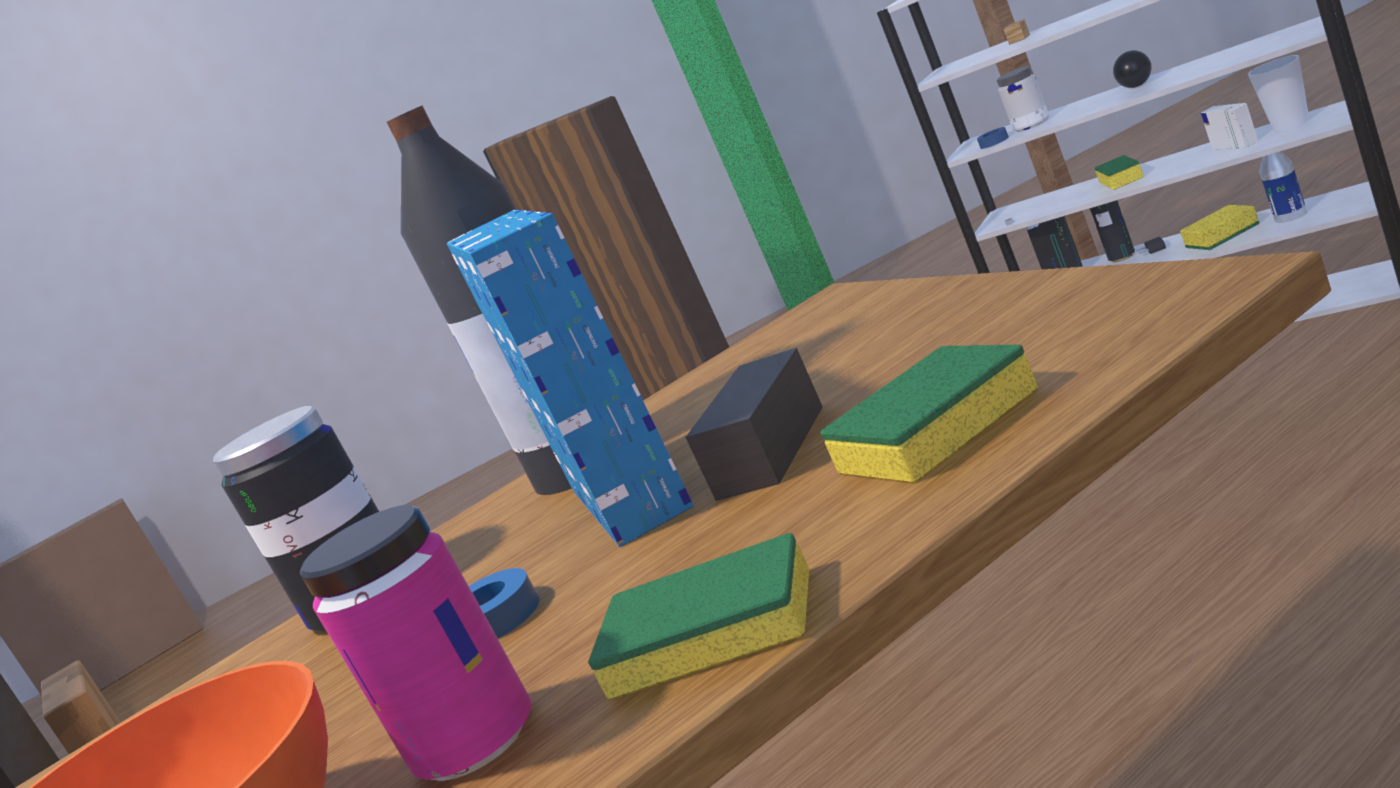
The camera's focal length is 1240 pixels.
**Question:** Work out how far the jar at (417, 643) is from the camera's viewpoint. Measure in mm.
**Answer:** 599 mm

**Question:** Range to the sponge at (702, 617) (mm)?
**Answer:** 613 mm

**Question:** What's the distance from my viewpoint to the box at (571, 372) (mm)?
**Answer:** 791 mm

